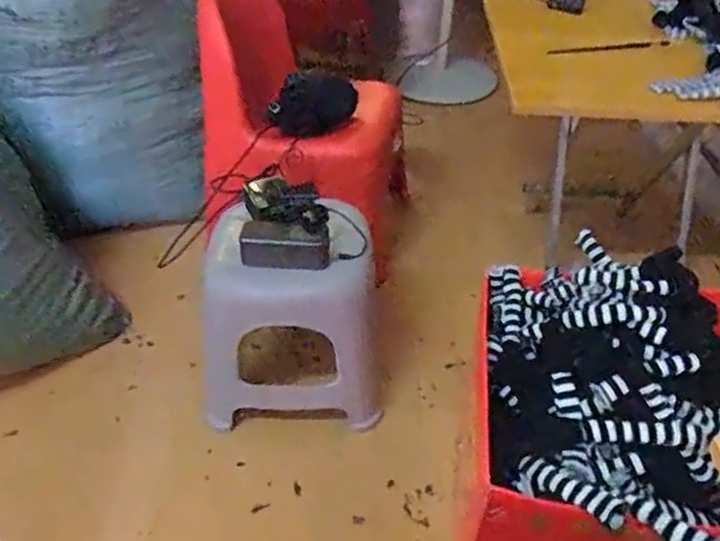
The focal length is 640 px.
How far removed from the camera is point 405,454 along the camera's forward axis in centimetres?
110.4

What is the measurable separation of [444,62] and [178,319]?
58.41 inches

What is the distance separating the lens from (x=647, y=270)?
0.778 metres

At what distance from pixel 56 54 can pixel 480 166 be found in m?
1.037

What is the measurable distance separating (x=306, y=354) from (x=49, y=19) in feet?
3.117

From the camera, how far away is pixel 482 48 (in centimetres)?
231.6

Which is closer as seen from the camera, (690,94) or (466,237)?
(690,94)

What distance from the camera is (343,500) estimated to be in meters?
1.059

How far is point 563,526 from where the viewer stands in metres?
0.625

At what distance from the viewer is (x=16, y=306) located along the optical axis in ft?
4.023

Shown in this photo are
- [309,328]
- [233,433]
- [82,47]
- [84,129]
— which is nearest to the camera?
[309,328]

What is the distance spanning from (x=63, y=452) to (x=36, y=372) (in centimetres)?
18.9

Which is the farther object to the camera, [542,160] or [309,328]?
[542,160]

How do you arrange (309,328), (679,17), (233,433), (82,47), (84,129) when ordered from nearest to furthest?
(309,328), (233,433), (679,17), (82,47), (84,129)

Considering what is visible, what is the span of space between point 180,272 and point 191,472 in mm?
519

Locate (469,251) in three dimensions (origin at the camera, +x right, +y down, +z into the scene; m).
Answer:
(0.285, -0.049, 1.665)

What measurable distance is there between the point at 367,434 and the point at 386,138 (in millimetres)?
686

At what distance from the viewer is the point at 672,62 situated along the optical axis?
1.210 meters

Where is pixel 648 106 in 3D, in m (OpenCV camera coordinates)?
(0.481, -0.272, 1.068)

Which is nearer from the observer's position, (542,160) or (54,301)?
(54,301)

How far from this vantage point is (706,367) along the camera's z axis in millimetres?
697

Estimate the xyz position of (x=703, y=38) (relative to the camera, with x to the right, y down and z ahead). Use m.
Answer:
(0.660, -0.445, 1.231)

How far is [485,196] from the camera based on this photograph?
1.637 meters
